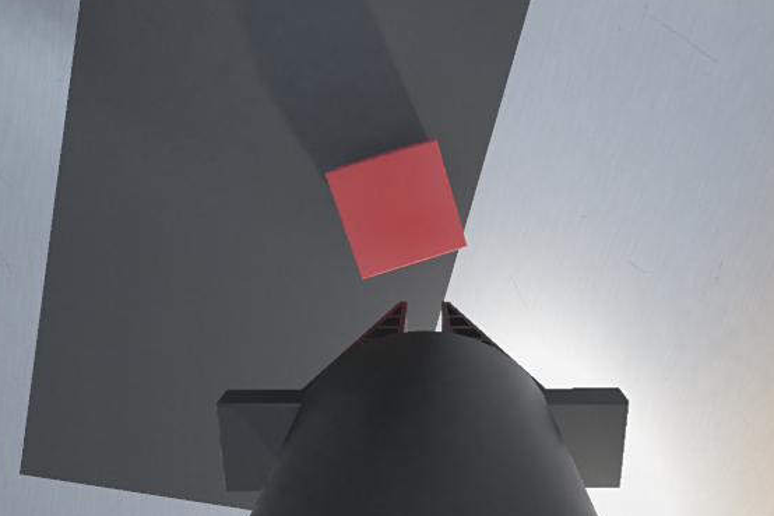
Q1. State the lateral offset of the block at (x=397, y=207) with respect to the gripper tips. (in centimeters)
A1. From here, 1.4 cm left.

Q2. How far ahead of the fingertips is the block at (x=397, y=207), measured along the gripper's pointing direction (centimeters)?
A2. Around 5.2 cm to go.

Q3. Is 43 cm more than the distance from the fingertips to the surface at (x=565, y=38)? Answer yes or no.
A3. yes

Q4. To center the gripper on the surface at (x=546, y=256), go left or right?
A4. It's right for the surface at (x=546, y=256).

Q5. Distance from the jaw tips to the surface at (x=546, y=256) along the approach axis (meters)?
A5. The surface at (x=546, y=256): 0.116 m.

